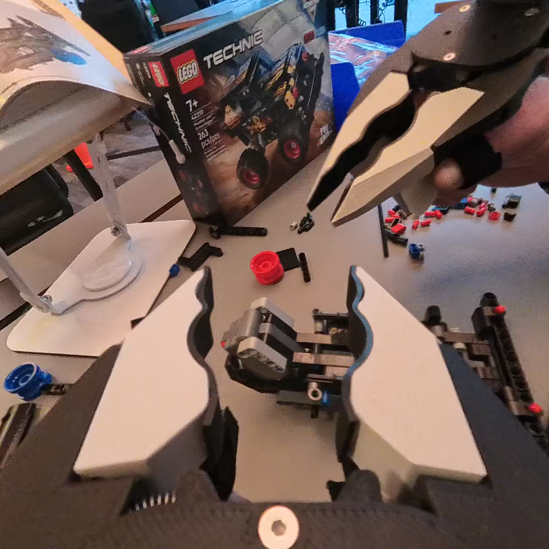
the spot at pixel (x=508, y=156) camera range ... 8.8 inches.
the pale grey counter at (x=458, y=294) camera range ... 11.0 inches.
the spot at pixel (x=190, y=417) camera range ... 2.7 inches.
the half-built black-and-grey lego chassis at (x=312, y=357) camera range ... 7.9 inches.
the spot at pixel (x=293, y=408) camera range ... 9.3 inches.
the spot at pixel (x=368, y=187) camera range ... 7.5 inches.
